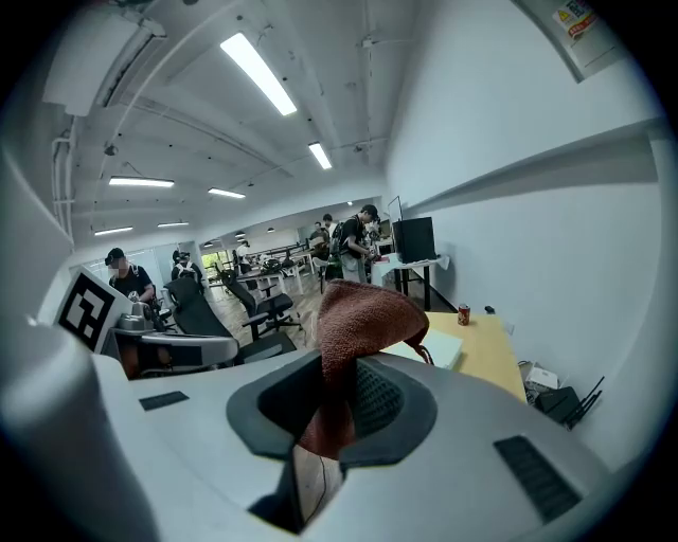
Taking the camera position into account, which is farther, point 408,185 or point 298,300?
point 298,300

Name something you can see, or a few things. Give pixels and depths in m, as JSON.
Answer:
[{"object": "board", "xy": [442, 348], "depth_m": 0.447}, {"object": "cloth", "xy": [355, 319], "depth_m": 0.098}]

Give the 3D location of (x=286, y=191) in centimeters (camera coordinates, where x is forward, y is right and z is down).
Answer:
(482.4, -163.3, -250.0)

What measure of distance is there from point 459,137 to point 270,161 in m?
4.07

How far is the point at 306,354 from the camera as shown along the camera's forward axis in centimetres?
9.2

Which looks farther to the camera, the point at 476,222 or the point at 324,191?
the point at 324,191

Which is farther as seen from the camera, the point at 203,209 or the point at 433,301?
the point at 203,209

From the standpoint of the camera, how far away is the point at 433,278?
2408mm

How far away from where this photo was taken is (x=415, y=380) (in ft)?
0.20

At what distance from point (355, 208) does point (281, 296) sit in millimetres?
3955

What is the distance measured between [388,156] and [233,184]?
447.2 cm

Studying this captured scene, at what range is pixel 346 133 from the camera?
9.353ft

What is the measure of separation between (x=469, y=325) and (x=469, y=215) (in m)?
1.25

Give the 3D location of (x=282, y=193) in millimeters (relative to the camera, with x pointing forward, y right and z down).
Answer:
(4843, -1781, -2443)

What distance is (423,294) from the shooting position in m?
2.47

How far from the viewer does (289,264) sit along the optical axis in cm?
320.6

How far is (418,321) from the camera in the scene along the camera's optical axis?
0.10 meters

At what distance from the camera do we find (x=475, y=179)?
2.997ft
